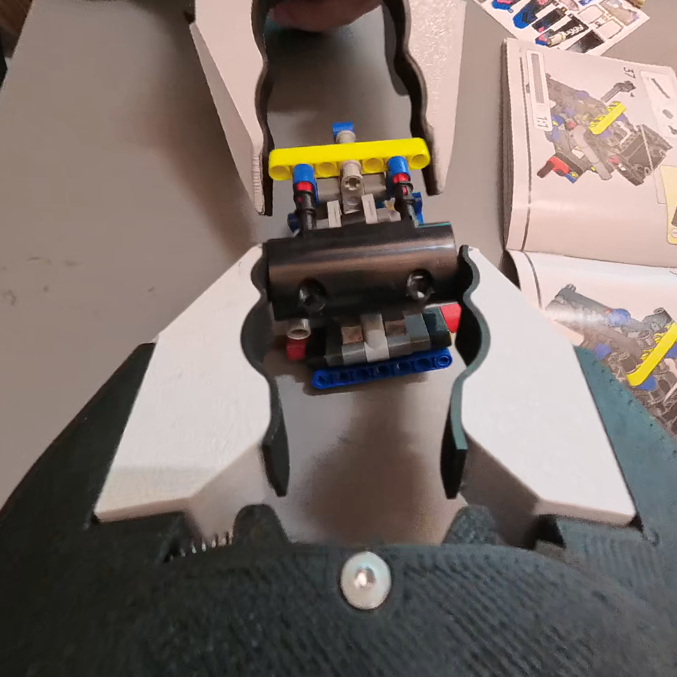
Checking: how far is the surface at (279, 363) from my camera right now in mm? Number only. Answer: 183
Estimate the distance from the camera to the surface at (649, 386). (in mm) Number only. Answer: 167
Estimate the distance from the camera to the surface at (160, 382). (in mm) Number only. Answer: 84
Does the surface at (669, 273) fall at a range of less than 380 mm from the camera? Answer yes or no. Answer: Yes
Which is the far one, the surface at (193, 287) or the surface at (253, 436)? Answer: surface at (193, 287)
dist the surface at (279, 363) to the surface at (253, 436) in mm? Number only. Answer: 109
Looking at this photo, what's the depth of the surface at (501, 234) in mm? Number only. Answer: 198
